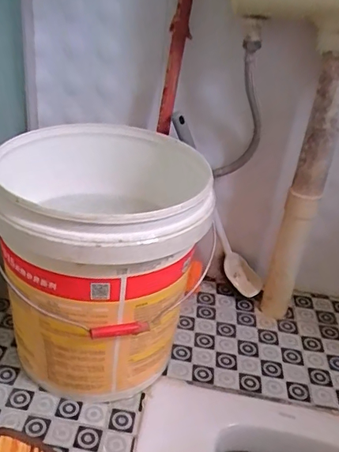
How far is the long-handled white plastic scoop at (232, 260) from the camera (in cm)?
81.3
